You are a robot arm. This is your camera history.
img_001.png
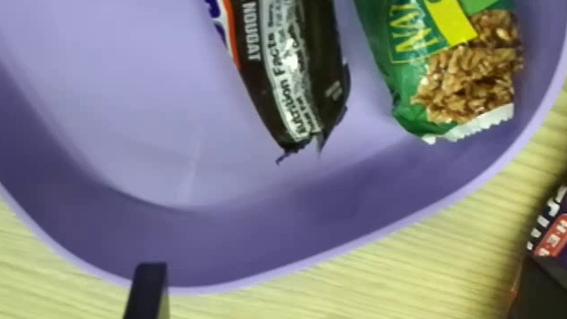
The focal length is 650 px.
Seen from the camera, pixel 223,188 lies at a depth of 241 millimeters.
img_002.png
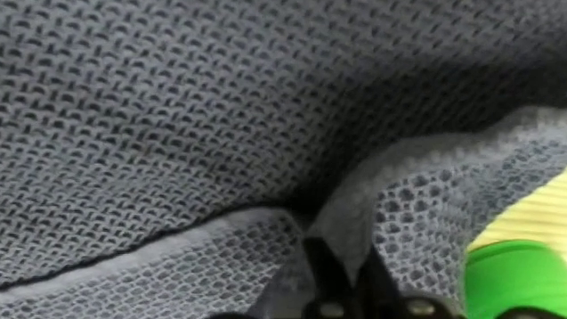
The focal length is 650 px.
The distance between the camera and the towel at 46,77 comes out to 175 millimeters.
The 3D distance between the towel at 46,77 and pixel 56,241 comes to 69 millimeters.
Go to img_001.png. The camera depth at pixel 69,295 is 258 millimeters.
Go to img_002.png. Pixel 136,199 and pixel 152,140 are 27 millimeters apart.
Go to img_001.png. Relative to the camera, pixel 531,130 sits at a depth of 209 millimeters.
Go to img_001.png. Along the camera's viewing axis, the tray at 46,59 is 216 millimeters out.
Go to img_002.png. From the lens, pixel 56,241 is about 219 millimeters away.
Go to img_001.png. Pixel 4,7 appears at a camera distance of 208 millimeters.
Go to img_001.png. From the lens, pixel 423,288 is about 272 millimeters away.
